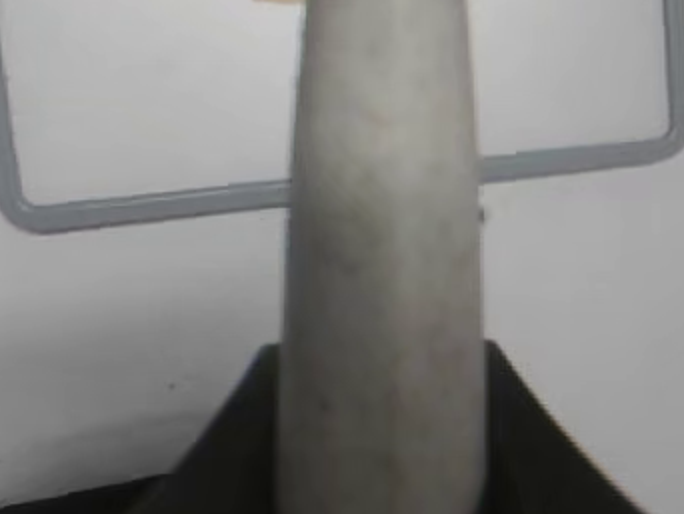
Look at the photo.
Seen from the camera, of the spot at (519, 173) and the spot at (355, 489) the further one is the spot at (519, 173).
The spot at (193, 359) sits 323 mm from the camera.
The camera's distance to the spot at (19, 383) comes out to 318 mm.
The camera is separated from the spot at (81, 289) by 316 mm.
